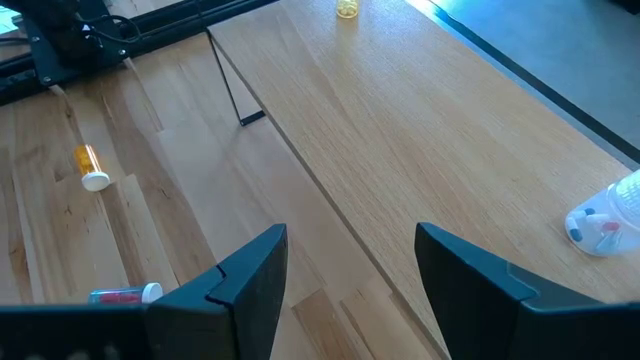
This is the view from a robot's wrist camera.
> Suppose I flip the picture like a mirror. Where does the orange bottle seen at (89, 164) land relative to the whitish bottle seen at (607, 220): left or right?
right
> If an object at the centre and the orange bottle seen at (89, 164) were listed from left to right, would the orange bottle seen at (89, 164) be listed before or after the centre object?
before
> Suppose one were moved onto the camera's line of sight to the other, both keeping their distances. Which of the whitish bottle seen at (607, 220) or the orange bottle seen at (89, 164) would do the blocking?
the whitish bottle
